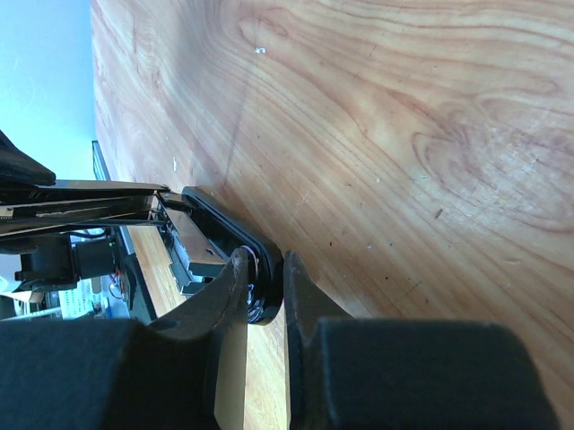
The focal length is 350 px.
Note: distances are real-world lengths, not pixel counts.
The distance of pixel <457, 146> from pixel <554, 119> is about 0.9 in.
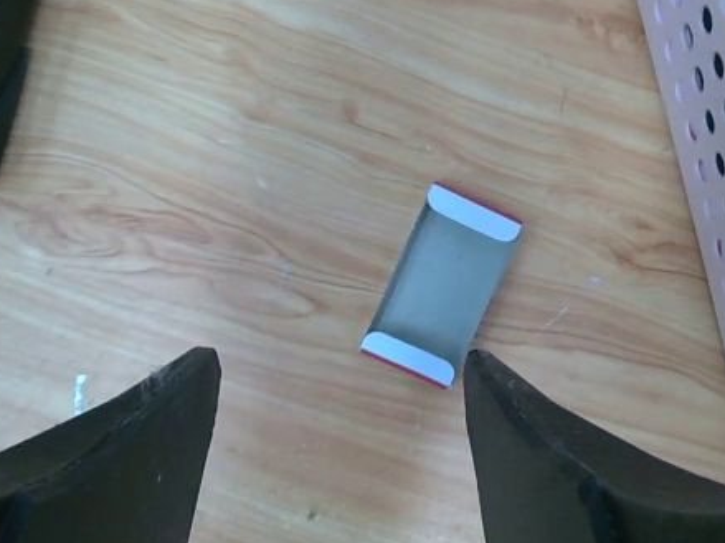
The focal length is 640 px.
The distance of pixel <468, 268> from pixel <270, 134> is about 3.8 in.
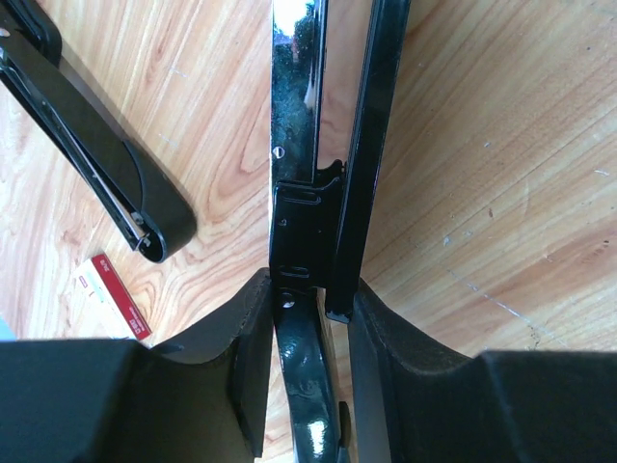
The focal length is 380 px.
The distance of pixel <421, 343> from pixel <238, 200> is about 4.9 in.
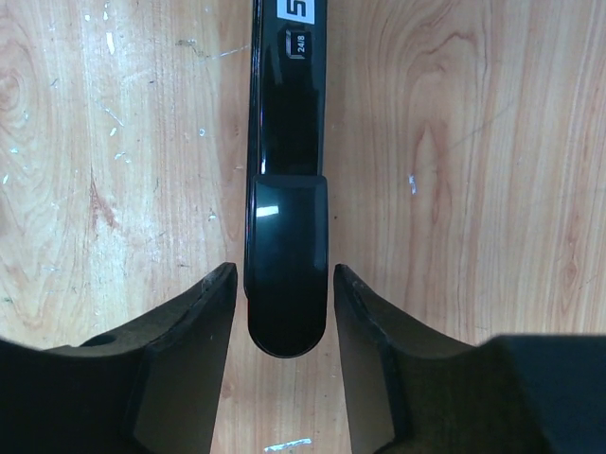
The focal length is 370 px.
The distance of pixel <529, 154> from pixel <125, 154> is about 7.7 in.
